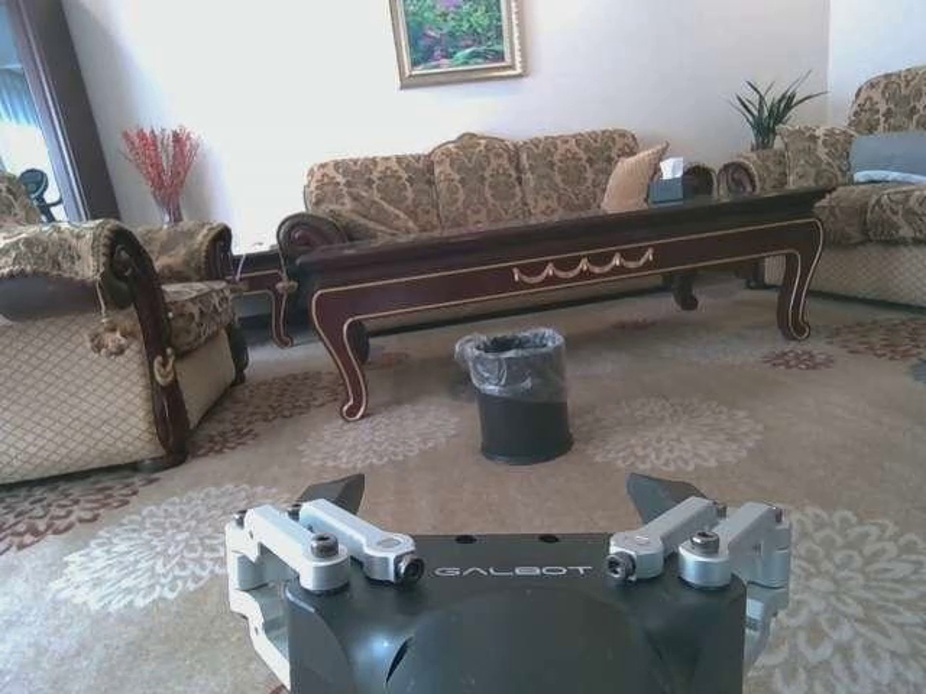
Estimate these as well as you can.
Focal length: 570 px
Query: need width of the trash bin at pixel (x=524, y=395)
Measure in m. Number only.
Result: 0.20
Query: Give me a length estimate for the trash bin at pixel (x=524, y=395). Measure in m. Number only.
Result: 0.33
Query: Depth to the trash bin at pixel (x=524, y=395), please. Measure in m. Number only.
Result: 1.26
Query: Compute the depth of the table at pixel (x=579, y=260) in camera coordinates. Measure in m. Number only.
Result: 1.76
